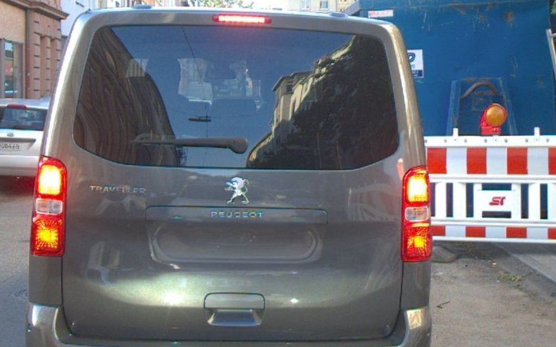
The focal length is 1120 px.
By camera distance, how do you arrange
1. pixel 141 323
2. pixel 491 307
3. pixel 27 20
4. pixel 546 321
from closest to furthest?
pixel 141 323, pixel 546 321, pixel 491 307, pixel 27 20

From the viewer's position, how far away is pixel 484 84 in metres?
12.0

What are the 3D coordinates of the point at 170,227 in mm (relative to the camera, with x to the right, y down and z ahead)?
(-455, 216, 4771)

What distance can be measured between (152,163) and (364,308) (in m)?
1.09

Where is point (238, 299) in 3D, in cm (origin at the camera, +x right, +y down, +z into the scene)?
(-17, 51, 483)

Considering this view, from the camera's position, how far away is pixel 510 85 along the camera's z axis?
12245mm

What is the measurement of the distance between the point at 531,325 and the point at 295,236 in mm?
3537

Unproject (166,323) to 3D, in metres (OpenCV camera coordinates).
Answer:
(-0.46, 0.59, 4.69)

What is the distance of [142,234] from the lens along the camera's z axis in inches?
188

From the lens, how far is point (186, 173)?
15.2 ft

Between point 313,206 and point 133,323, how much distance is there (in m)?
0.89

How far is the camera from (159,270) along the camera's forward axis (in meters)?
4.80

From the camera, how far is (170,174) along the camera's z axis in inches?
187

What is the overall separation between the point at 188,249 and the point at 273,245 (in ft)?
1.20

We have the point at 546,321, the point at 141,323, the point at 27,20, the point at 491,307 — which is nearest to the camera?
the point at 141,323

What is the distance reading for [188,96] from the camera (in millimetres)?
4832

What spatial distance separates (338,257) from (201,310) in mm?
628

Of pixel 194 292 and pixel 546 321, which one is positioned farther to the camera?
pixel 546 321

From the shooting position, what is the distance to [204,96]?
482cm

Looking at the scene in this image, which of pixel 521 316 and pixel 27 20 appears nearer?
pixel 521 316

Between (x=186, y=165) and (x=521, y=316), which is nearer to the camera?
(x=186, y=165)

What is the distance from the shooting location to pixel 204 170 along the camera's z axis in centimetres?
476

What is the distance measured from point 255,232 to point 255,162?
0.29m
